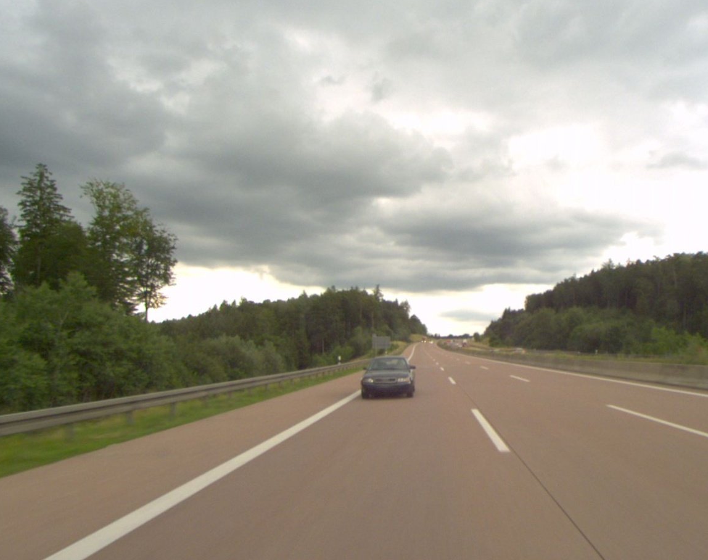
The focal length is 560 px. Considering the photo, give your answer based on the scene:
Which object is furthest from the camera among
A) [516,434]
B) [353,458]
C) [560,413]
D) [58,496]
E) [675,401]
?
[675,401]

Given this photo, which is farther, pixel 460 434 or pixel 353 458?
pixel 460 434

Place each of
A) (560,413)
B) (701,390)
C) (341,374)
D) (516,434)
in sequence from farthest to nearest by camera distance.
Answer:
(341,374)
(701,390)
(560,413)
(516,434)

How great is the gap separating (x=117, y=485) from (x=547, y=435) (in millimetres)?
7180

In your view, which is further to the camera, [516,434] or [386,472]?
[516,434]

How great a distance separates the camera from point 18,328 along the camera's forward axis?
1930 inches

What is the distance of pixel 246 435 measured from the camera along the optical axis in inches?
466

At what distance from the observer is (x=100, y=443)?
10.8 meters

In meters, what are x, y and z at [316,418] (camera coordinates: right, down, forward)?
(-0.84, 3.50, 14.16)

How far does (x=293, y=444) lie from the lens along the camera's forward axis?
10329mm

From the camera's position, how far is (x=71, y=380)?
185 ft

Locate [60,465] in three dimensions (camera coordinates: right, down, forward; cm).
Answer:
(-444, 291, 918)

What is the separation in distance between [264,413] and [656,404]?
10953 millimetres

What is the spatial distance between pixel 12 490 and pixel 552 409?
38.1ft

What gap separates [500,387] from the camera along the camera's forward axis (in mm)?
22833

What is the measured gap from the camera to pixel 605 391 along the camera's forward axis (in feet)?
61.9

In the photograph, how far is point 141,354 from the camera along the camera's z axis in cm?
6539

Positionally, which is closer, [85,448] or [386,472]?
[386,472]

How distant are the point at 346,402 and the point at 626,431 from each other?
1024 centimetres

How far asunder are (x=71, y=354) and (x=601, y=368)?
48.5 metres

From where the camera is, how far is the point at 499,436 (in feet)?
33.0

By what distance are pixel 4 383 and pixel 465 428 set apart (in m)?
47.8

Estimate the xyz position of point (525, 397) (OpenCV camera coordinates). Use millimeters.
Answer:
(5702, 3795, 17382)
